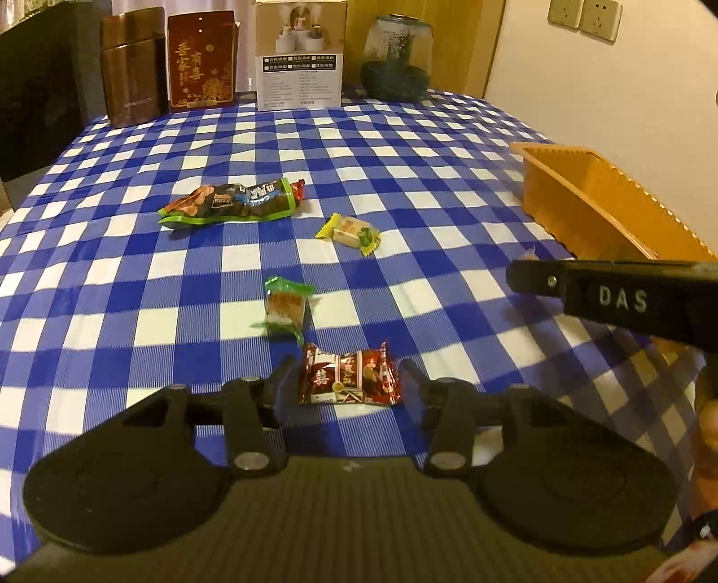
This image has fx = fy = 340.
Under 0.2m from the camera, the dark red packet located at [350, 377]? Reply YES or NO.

YES.

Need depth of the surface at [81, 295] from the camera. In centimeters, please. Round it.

Roughly 18cm.

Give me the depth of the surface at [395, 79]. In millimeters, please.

Roughly 488mm.

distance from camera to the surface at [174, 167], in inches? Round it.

Roughly 12in.

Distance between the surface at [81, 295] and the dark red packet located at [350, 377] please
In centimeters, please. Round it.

Roughly 19cm.

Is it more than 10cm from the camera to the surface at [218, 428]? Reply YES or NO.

YES.

